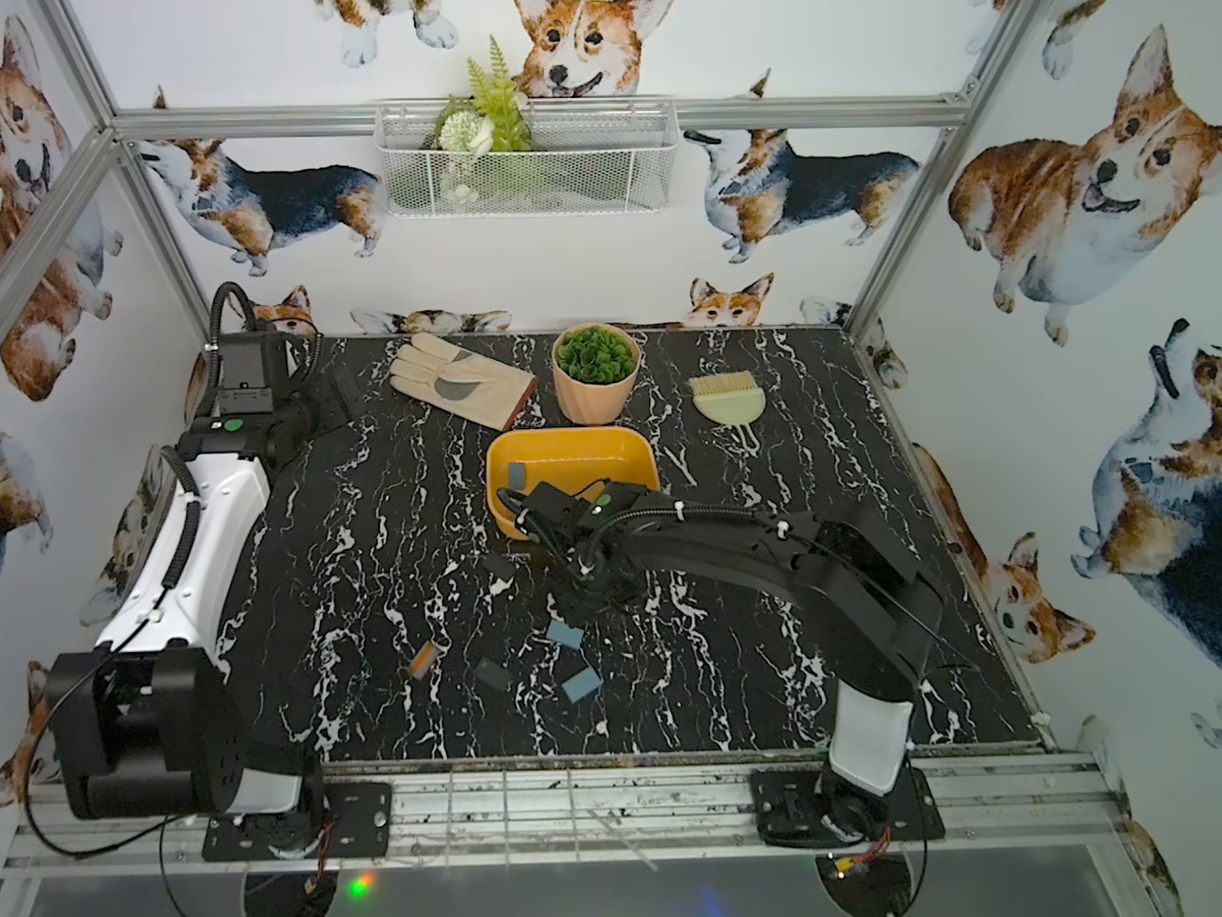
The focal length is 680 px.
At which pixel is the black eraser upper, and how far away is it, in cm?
(495, 561), 96.0 cm
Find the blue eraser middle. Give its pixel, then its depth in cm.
(563, 633), 88.8 cm
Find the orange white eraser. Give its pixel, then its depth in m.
(424, 658), 0.862 m
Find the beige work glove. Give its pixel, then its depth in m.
(431, 369), 1.174 m
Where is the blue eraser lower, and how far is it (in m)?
(585, 682), 0.852 m
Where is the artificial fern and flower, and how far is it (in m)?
(484, 128), 0.828 m
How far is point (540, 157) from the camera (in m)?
0.860
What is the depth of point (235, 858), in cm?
72.9
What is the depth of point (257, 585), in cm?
93.9
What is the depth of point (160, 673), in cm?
41.4
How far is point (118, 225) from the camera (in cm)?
98.6
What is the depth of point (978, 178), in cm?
97.0
